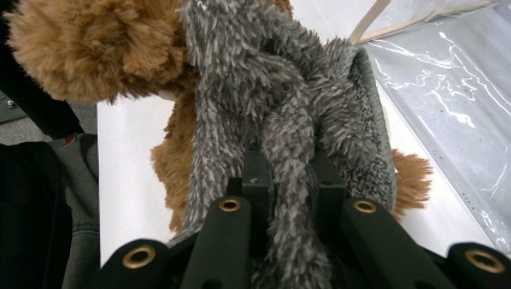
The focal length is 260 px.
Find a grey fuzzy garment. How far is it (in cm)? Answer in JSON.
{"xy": [288, 95], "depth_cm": 10.1}
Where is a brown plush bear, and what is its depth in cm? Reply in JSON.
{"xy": [100, 48], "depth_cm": 9.1}
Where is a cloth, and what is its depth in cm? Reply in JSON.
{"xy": [48, 176], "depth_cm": 32.7}
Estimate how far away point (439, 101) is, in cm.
25.3
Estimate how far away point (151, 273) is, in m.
0.052
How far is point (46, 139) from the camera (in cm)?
106.1
